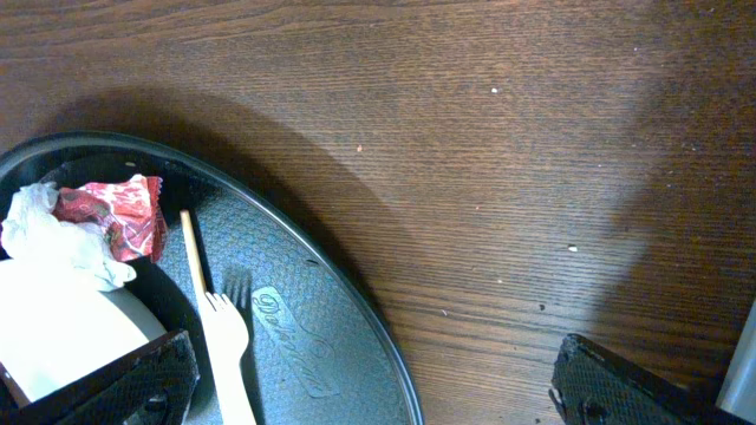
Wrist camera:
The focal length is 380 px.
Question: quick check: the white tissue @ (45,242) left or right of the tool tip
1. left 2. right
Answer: 1

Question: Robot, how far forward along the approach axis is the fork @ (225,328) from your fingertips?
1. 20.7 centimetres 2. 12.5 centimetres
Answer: 2

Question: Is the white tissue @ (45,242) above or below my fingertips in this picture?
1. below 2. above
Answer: 2

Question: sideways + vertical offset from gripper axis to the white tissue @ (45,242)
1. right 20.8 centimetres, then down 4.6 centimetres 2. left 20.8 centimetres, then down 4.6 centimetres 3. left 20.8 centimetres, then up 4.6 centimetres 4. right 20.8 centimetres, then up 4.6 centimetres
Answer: 2

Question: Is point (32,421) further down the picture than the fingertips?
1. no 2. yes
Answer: 2

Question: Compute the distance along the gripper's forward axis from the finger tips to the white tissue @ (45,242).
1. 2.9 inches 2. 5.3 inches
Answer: 2

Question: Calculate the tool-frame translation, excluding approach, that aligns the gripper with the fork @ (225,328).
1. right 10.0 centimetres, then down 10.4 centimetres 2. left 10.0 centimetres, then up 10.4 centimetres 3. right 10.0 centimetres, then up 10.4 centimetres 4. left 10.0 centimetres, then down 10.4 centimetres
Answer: 4

